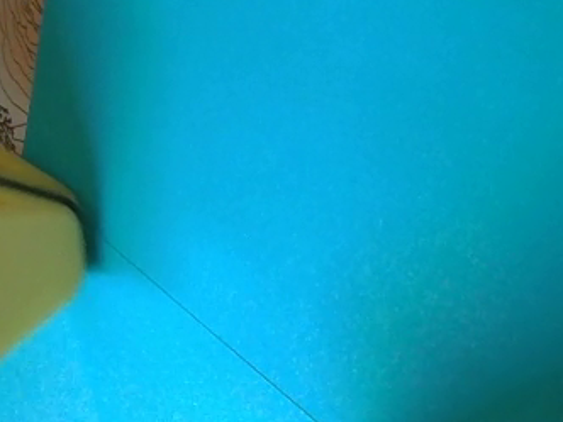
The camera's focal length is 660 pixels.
Query: The surface at (397, 224) — depth?
Result: 8.0 cm
Query: How far into the scene is the paper at (404, 127), counting from the camera?
Result: 7.8 cm
Query: Between the surface at (253, 107) and the surface at (38, 183), which is nearer the lens?
Result: The surface at (253, 107)
